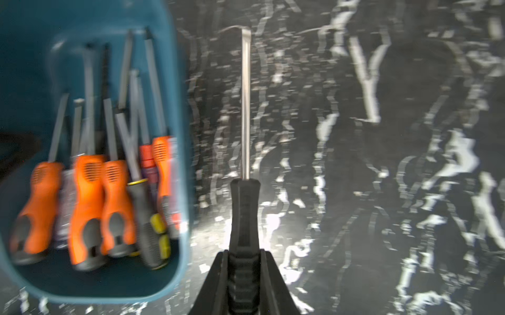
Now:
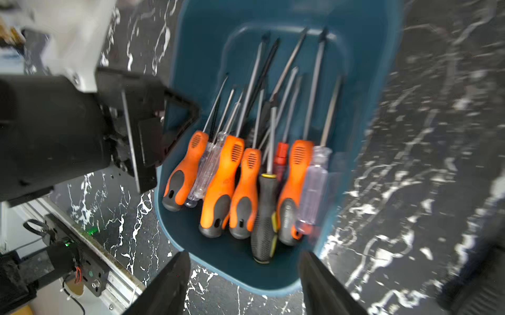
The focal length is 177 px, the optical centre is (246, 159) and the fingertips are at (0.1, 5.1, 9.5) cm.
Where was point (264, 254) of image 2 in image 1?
[157, 259]
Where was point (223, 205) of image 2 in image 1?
[94, 230]
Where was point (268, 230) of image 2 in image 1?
[151, 234]
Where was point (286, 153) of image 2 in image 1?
[151, 154]
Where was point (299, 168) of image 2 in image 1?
[165, 164]
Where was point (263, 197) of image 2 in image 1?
[137, 204]
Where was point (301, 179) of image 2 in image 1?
[168, 174]
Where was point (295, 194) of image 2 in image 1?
[168, 190]
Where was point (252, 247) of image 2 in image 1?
[142, 258]
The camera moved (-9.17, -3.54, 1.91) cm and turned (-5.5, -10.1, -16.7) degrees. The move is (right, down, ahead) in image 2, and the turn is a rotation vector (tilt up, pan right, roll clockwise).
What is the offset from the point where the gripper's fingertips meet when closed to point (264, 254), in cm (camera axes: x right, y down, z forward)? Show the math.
Same point in image 1: (157, 259)
Lens distortion: small
With the camera's turn undone = (157, 259) rotated by (5.5, 10.1, 16.7) degrees = (176, 210)
Parallax in x = 176 - 264 = -88 px
Pixels from centre = 176 - 246 = -70 px
Depth = (focal length · move right - pixels from centre · move ahead) / parallax = (177 · (-9.17) - (-70) · 1.91) / (-88) = (-1623.09 - (-133.7)) / (-88) = -1489.39 / (-88) = 16.9 cm
Right of the camera ≈ 1.8 cm
Down from the camera ≈ 8.5 cm
From the fingertips = (right, down, depth) - fingertips = (1.8, 8.5, 16.9) - (0.1, 5.1, 9.5) = (1.7, 3.4, 7.4) cm
Is that point where the fingertips would close? no
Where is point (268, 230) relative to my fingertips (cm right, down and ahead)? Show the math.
Same point in image 1: (151, 234)
Lens distortion: small
With the camera's turn undone = (151, 234) rotated by (5.5, 10.1, 16.7) degrees = (177, 187)
Parallax in x = 177 - 268 = -91 px
Pixels from centre = 177 - 246 = -69 px
Depth = (focal length · move right - pixels from centre · move ahead) / parallax = (177 · (-9.17) - (-69) · 1.91) / (-91) = (-1623.09 - (-131.79)) / (-91) = -1491.3 / (-91) = 16.4 cm
Right of the camera ≈ 2.1 cm
Down from the camera ≈ 6.1 cm
From the fingertips = (right, down, depth) - fingertips = (2.1, 6.1, 16.4) - (0.1, 5.1, 9.5) = (2.0, 1.0, 6.9) cm
Is that point where the fingertips would close? no
